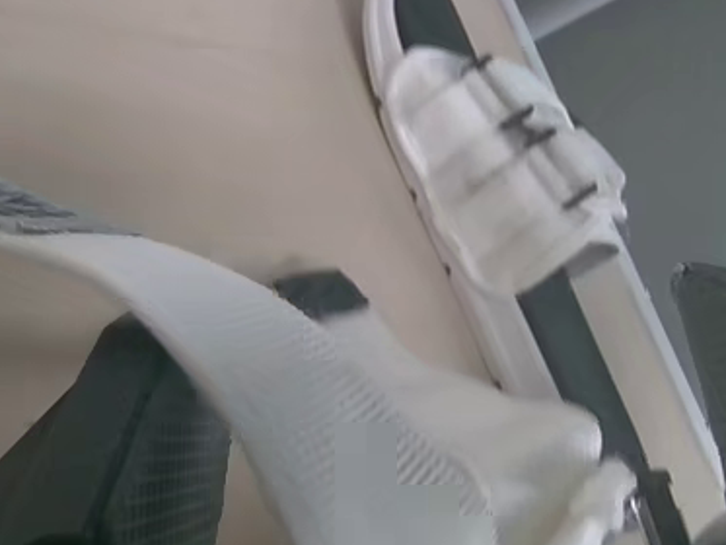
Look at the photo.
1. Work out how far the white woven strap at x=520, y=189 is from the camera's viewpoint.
About 305 mm.
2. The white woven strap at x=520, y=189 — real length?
107 mm.
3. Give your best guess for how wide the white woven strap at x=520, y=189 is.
I'd put it at 71 mm.
